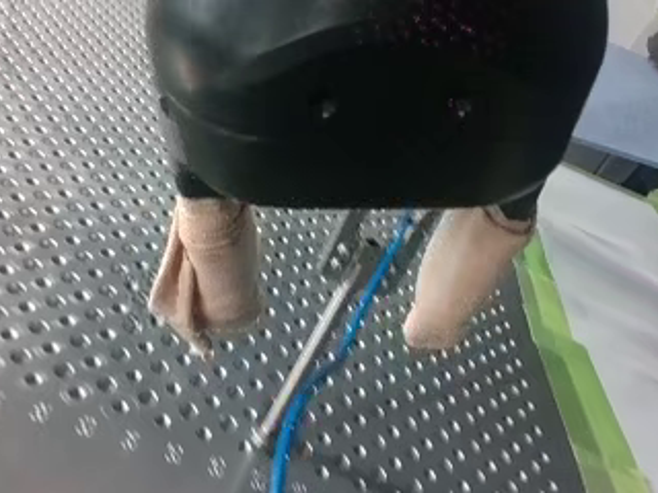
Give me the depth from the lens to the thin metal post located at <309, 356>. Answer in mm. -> 270
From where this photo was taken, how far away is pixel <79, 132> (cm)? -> 44.5
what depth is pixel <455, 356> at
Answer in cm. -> 41.7
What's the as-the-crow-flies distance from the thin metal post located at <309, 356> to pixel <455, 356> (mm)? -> 176
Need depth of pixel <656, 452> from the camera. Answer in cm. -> 42.9
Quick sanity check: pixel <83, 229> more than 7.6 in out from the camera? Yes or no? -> Yes.
